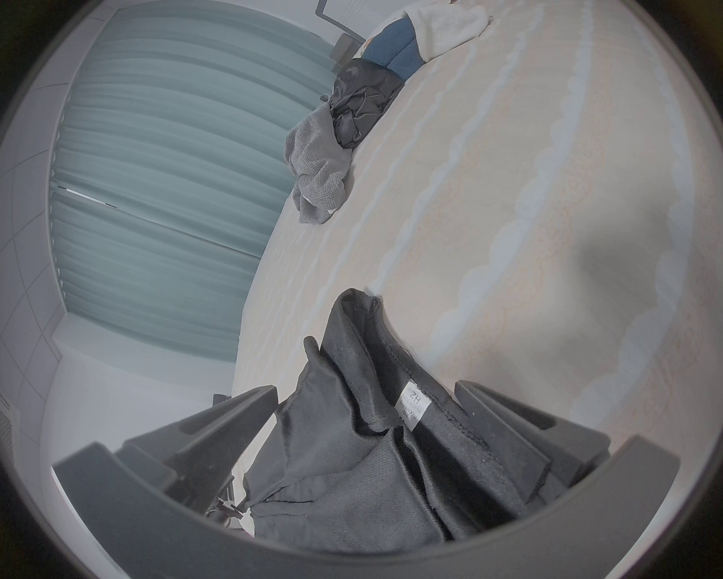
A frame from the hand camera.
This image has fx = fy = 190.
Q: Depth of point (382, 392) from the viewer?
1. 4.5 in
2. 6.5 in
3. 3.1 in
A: 1
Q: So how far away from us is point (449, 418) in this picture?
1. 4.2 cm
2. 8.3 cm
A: 2
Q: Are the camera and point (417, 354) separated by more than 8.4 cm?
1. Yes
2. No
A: 1
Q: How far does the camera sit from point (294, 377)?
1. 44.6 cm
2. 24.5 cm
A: 2
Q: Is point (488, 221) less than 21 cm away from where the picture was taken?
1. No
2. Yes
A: 2
